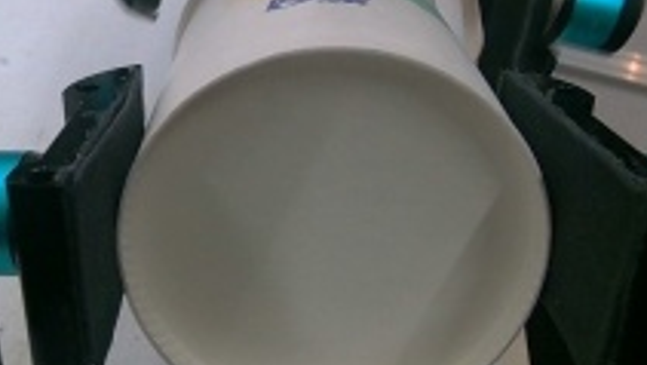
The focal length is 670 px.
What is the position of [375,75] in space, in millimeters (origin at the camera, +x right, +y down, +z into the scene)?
(6, -12, 75)

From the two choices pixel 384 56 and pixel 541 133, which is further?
pixel 541 133

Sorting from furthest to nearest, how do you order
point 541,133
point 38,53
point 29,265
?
point 38,53, point 541,133, point 29,265

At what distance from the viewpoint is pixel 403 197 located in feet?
0.268

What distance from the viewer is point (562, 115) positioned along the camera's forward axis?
91mm

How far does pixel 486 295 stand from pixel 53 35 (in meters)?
0.233

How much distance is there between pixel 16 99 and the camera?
9.50 inches

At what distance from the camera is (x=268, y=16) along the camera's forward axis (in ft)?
0.276

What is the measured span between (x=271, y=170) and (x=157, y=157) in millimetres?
14

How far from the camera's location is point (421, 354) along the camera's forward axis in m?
0.089

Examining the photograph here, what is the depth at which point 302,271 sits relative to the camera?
3.31 inches

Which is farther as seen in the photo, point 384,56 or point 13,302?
point 13,302

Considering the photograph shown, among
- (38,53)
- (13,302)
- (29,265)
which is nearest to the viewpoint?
(29,265)

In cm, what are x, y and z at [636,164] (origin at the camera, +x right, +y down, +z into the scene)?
(3.5, -0.2, 7.8)

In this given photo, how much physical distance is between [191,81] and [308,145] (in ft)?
0.052

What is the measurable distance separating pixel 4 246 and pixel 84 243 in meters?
0.011

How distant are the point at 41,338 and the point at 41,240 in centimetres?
1.3

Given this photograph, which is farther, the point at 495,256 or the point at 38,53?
the point at 38,53

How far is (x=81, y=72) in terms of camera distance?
0.255 metres

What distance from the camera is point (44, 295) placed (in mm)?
75

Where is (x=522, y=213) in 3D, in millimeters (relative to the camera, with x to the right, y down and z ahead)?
(24, 3, 83)

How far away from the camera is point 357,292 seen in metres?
0.086
